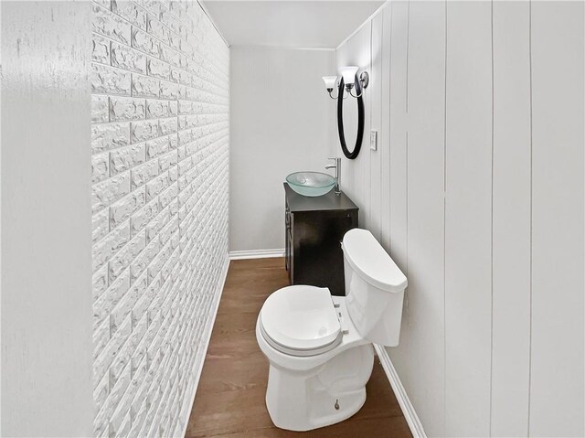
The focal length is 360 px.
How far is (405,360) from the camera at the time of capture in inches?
72.5

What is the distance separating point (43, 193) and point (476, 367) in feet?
4.15

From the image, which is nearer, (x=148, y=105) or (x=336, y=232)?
(x=148, y=105)

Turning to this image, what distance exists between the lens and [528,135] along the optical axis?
0.89 m

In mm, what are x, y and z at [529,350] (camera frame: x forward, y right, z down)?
(918, 598, 332)

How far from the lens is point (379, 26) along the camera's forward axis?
2102 millimetres

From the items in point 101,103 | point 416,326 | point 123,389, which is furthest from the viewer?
point 416,326

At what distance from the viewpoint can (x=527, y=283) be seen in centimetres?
92

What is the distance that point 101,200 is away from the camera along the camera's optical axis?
87 cm

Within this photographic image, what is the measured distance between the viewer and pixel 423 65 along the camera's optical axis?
4.89 ft

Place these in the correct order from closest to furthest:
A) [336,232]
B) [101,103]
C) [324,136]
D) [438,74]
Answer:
[101,103] → [438,74] → [336,232] → [324,136]

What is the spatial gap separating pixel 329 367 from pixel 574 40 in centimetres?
157

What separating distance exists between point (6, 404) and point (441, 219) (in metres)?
1.33

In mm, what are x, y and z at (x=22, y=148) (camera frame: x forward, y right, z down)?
(510, -378, -99)

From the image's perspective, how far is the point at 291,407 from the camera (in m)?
1.70

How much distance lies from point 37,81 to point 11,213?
0.66 feet

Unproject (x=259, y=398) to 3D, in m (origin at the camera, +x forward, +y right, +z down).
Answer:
(1.92, -0.18, 0.94)

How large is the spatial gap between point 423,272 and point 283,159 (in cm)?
247

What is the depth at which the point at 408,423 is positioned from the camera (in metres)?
1.75

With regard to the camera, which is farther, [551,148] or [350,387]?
[350,387]

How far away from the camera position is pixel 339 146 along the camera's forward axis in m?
3.39

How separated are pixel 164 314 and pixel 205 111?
1348 millimetres

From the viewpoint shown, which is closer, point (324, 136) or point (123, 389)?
point (123, 389)
